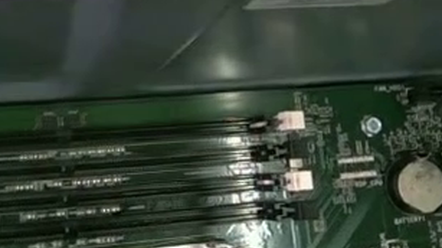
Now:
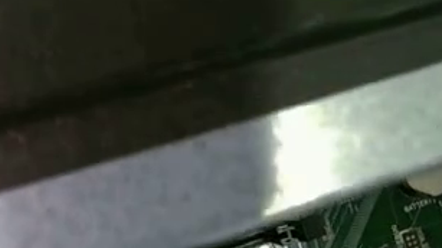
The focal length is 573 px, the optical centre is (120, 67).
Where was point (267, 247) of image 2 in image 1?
[262, 223]
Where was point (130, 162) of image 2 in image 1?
out of view
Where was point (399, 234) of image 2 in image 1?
[386, 242]
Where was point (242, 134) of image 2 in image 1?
out of view
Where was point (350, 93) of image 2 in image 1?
out of view
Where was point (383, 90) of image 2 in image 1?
out of view
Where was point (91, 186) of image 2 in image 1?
out of view
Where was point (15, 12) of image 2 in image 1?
out of view
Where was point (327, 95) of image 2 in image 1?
out of view
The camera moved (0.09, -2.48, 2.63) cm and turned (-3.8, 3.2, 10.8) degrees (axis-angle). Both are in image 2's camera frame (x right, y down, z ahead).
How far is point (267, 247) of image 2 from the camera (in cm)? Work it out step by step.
Same point in image 1: (262, 223)
Lens distortion: small
With the camera's turn undone = (262, 223) rotated by (3.8, -3.2, -10.8) degrees = (249, 156)
Shift in y = 156 - 247 = -91 px
Pixels from centre = 156 - 67 = 89 px
Depth = (focal length * move down - pixels from centre * move ahead) / shift = (573 * (-2.48) - 89 * 2.63) / (-91) = (-1421.04 - 234.07) / (-91) = -1655.11 / (-91) = 18.2 cm
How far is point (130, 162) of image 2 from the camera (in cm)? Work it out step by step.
Same point in image 1: out of view, so can't triangulate
Depth by eye ≈ 3.4 cm
